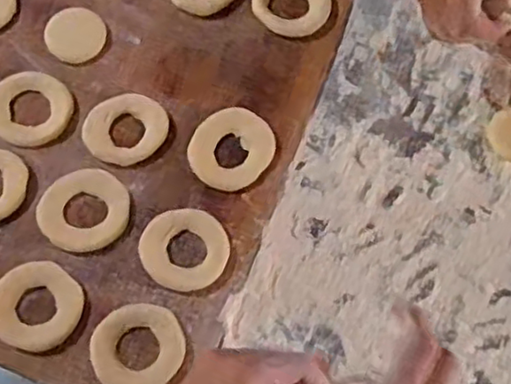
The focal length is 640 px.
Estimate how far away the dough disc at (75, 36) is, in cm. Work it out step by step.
Edges: (43, 36), (108, 36)
Physical size ~ 6.9 cm
Size in the image = 108 - 43 = 65 px
Depth = focal length * physical size / size in the image = 640 * 6.9 / 65 = 67.9 cm
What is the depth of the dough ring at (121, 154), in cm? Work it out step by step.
Edges: (81, 130), (169, 130)
Physical size ~ 8.8 cm
Size in the image = 169 - 81 = 88 px
Depth = focal length * physical size / size in the image = 640 * 8.8 / 88 = 64.0 cm
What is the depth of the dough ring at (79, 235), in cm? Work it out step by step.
Edges: (35, 211), (130, 211)
Physical size ~ 9.0 cm
Size in the image = 130 - 35 = 95 px
Depth = focal length * physical size / size in the image = 640 * 9.0 / 95 = 60.6 cm
